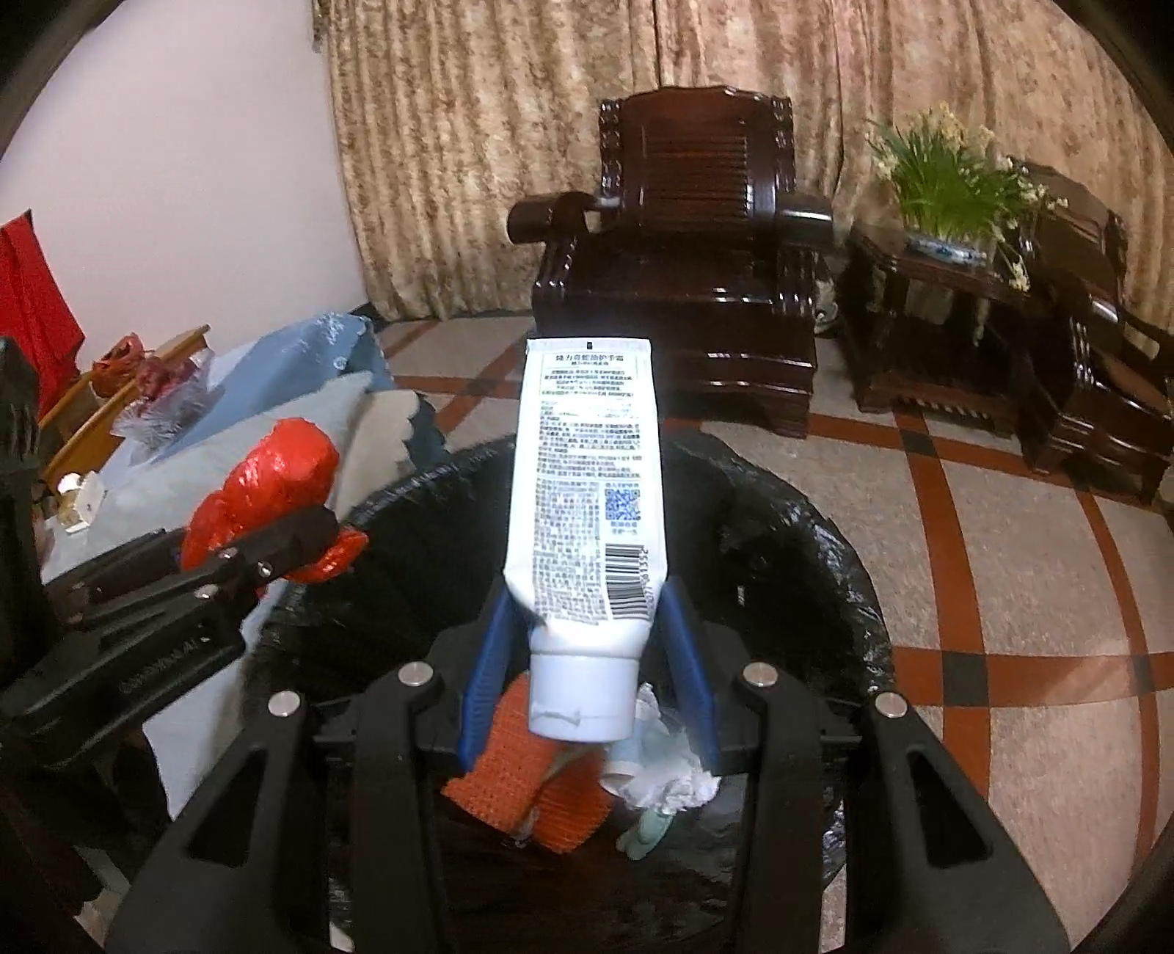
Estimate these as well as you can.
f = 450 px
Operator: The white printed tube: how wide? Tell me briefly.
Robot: Around 2 inches, I'd say.
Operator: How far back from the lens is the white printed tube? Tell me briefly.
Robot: Maybe 5 inches.
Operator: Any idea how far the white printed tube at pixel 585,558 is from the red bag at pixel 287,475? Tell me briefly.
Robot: Around 4 inches.
